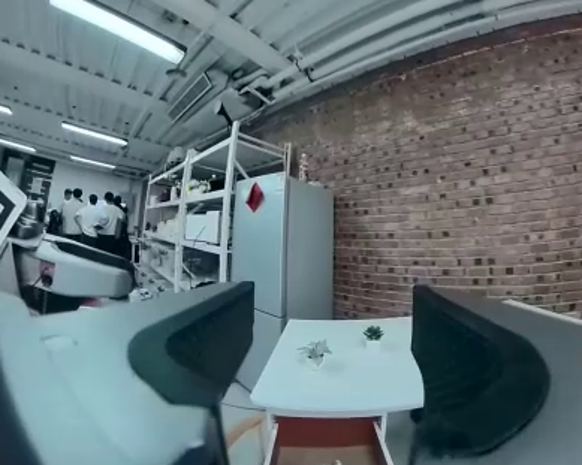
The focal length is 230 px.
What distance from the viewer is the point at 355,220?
156.1cm

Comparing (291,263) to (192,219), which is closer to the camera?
(291,263)

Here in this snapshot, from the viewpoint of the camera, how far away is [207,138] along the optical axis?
10.994 feet

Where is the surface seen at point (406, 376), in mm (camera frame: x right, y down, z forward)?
(297, 418, 558)

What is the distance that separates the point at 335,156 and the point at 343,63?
0.73 meters

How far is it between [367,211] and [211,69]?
7.230 feet

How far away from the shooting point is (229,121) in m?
2.14

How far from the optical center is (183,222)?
7.332 ft

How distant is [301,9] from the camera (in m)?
1.19

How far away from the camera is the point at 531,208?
0.78 meters

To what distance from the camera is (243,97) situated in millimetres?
2065

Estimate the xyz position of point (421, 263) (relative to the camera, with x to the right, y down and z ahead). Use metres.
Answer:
(0.767, 0.220, 1.244)

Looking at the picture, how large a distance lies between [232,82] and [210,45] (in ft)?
1.47

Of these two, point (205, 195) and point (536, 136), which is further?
point (205, 195)

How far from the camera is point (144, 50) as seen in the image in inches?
66.05

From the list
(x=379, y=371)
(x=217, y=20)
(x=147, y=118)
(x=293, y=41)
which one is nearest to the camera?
(x=379, y=371)

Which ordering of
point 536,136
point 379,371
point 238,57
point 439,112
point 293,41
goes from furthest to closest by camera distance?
point 238,57 → point 293,41 → point 439,112 → point 536,136 → point 379,371

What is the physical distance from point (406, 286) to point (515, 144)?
1064 millimetres

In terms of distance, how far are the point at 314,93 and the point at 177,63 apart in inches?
49.13

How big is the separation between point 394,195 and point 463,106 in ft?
2.38

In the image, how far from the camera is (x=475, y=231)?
101.1 cm

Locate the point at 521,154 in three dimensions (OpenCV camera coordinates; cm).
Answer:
(122.3, -34.4, 77.9)

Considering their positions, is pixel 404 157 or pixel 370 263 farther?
pixel 370 263
